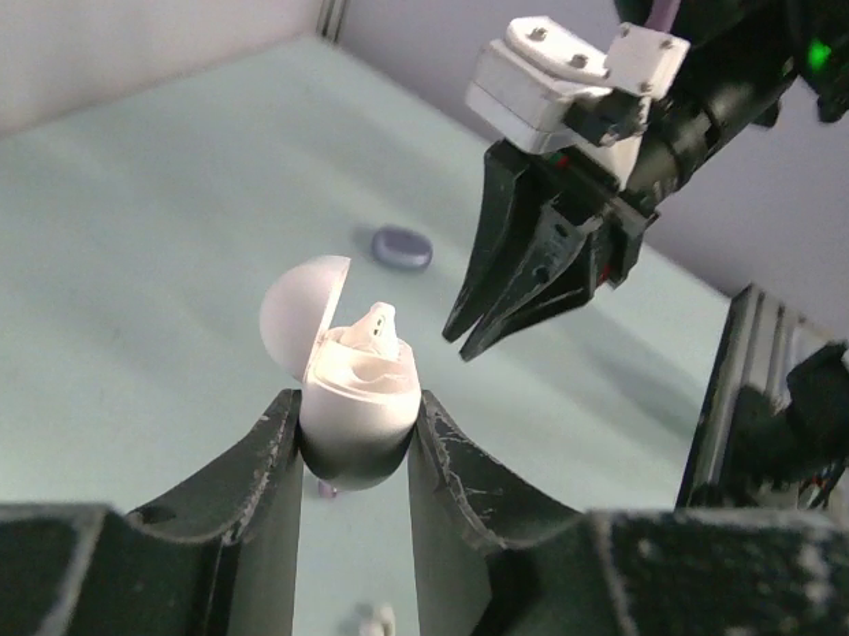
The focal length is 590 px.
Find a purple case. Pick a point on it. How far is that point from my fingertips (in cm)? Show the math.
Where the fingertips would meet: at (361, 404), depth: about 14.9 cm
Purple case: at (402, 248), depth: about 60.0 cm
Forward = object depth - fingertip depth = 60.0 - 14.9 = 45.1 cm
Right of the fingertips: about 3.7 cm
Down from the fingertips: about -10.1 cm
Total distance = sqrt(forward^2 + right^2 + down^2) = sqrt(45.1^2 + 3.7^2 + (-10.1)^2) = 46.4 cm
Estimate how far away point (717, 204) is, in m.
0.77
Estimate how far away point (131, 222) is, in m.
0.54
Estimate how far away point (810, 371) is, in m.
0.51
